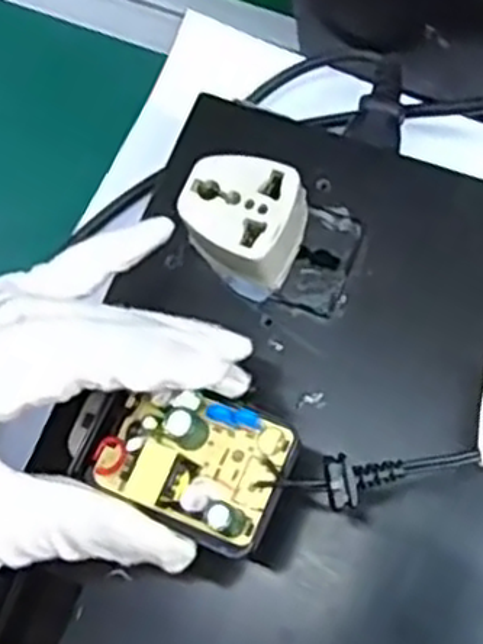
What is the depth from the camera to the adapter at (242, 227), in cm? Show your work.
Edge pixels: (243, 155), (243, 296)
True size parallel to the image plane ≈ 5.1 cm
Apparent size = 296 - 155 = 141 px
Focal length ≈ 890 px
Distance = focal length · true size / apparent size = 890 · 5.1 / 141 = 32.2 cm
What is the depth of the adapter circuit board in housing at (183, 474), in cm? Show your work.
Edge pixels: (82, 405), (277, 502)
True size parallel to the image plane ≈ 6.2 cm
Apparent size = √((277 - 82)² + (502 - 405)²) = 218 px
Distance = focal length · true size / apparent size = 890 · 6.2 / 218 = 25.3 cm
